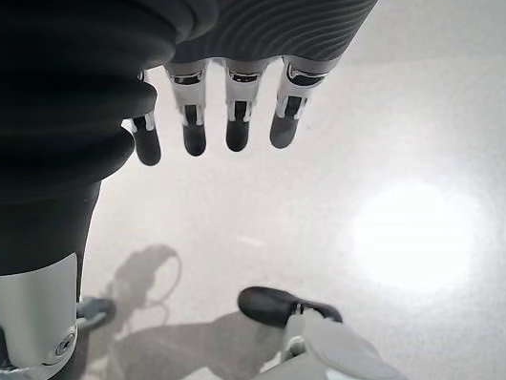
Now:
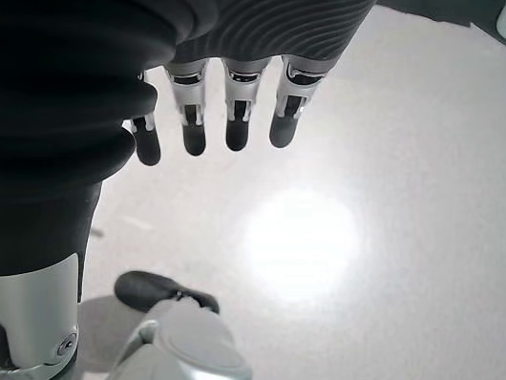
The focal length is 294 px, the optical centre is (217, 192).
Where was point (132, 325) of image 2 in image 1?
[260, 337]
